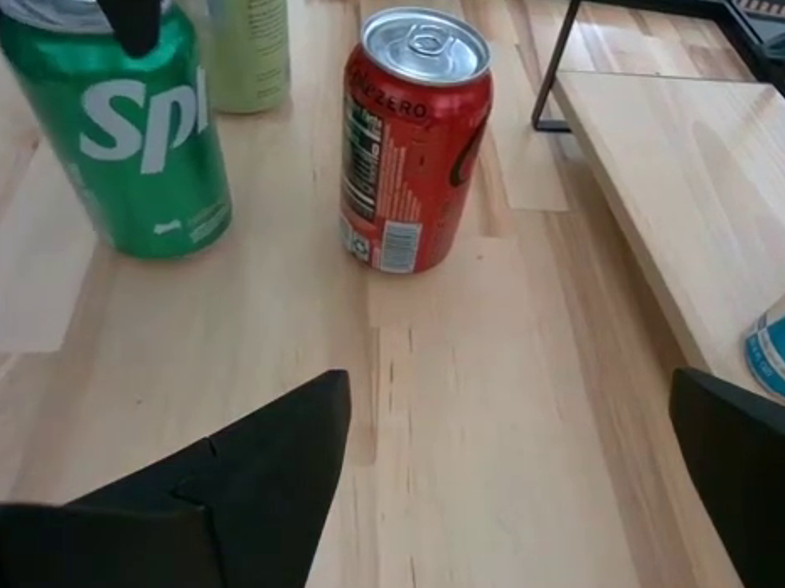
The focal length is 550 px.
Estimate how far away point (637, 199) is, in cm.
31.5
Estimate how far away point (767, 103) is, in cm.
41.4
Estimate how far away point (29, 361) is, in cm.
23.7
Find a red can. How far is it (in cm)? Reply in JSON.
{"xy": [415, 140], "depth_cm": 22.5}
